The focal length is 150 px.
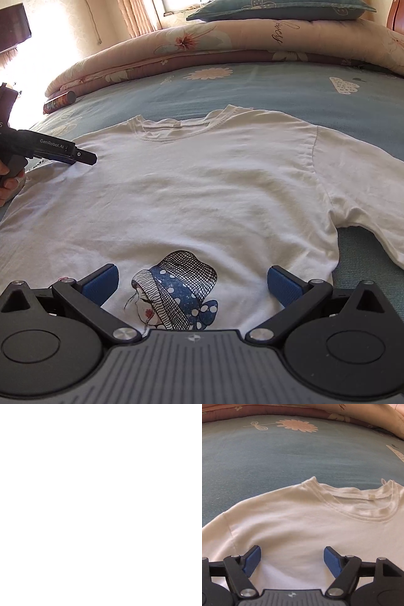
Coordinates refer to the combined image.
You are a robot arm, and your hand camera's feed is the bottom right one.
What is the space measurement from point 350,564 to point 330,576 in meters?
0.071

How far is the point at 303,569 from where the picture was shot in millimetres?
146

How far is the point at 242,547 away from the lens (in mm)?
148

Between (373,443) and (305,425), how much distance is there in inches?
10.27

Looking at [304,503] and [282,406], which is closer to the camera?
[304,503]

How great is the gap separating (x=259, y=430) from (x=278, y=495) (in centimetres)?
30.9

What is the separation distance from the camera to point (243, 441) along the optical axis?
334 mm

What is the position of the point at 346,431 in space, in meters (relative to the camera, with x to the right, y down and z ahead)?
(0.179, -0.296, 0.525)

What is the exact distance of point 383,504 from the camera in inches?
9.42

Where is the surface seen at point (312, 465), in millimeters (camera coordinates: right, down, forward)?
(20, -77, 286)

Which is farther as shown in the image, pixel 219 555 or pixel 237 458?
pixel 237 458

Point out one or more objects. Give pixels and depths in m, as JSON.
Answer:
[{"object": "white T-shirt", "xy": [313, 522], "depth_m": 0.191}, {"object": "blue flowered bedsheet", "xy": [233, 459], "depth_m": 0.269}]

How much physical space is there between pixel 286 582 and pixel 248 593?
0.084m

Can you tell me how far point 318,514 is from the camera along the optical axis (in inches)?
7.96

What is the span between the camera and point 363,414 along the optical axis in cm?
59.1

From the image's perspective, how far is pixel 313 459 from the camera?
0.307m

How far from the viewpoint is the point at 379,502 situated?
24.1cm

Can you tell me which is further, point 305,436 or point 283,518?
point 305,436
